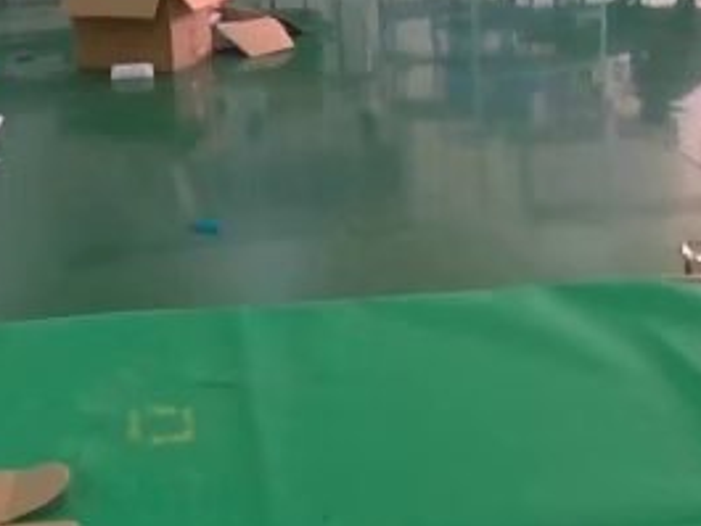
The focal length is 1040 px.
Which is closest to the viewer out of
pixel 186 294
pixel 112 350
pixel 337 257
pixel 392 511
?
pixel 392 511

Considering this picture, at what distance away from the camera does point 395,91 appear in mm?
4256

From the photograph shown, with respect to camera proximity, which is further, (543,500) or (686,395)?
(686,395)

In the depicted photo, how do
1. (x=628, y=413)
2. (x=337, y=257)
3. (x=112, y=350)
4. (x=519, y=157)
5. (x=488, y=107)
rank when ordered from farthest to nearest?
(x=488, y=107)
(x=519, y=157)
(x=337, y=257)
(x=112, y=350)
(x=628, y=413)

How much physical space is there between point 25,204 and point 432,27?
9.063 feet

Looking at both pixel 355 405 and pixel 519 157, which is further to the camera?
pixel 519 157

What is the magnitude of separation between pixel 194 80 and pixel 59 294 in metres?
1.997

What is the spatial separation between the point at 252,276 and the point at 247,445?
2109mm

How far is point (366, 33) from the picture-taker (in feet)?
17.095

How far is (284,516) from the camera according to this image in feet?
1.841

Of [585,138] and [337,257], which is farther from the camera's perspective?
[585,138]

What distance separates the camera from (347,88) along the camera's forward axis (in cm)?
429.3

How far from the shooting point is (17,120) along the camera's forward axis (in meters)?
3.880

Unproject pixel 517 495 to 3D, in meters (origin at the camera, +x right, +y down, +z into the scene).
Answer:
(0.084, 0.120, 0.585)

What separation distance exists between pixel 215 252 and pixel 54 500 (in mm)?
2278

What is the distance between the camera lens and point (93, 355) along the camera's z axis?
0.713m

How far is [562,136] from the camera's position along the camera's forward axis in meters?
3.769

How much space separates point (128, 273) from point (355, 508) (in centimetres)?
221.7

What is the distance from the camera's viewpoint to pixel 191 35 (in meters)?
4.240

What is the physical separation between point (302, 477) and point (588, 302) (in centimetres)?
28.8

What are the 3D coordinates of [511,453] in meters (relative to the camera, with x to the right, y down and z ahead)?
(0.087, 0.105, 0.620)

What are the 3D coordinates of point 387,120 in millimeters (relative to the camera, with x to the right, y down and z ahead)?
(132, -531, 3897)

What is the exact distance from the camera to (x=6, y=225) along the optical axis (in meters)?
2.963
